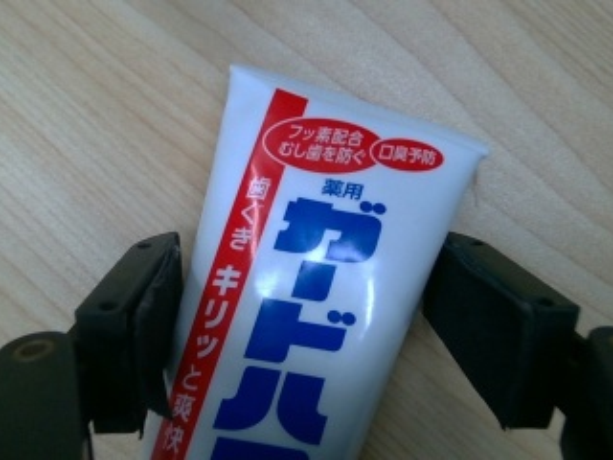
| depth to the white toothpaste tube at (326, 219) (cm) | 8.8 |
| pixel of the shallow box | shallow box not found |
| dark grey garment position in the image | no dark grey garment in this image |
